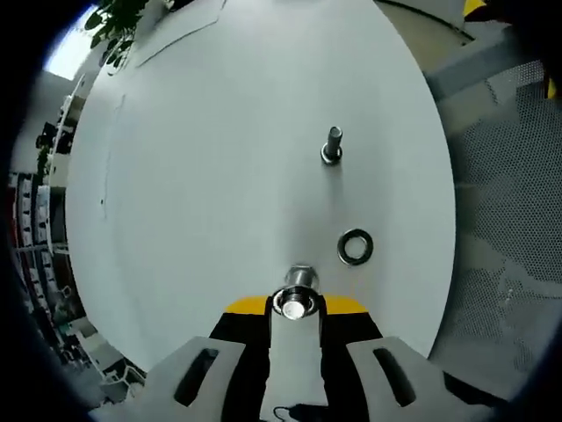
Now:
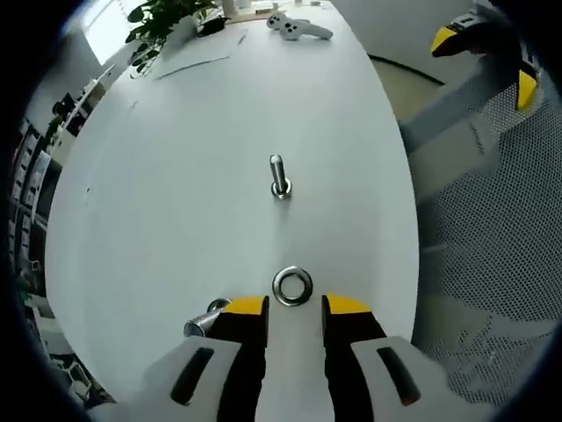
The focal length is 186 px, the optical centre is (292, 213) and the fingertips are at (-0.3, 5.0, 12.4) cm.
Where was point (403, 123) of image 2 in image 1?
[428, 74]
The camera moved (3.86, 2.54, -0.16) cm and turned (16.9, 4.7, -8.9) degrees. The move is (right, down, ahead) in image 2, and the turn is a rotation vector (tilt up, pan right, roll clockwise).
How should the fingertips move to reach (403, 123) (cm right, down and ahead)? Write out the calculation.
Same point in image 1: (428, 74)
Lens distortion: too large to triangulate
Depth by eye ~ 21.1 cm
Right of the camera ~ 16.1 cm
Down from the camera ~ -13.1 cm
Offset = (right, down, depth) - fingertips = (16.1, -13.1, 21.1) - (-0.3, 5.0, 12.4) = (16.4, -18.1, 8.7) cm
Between the fingers? no
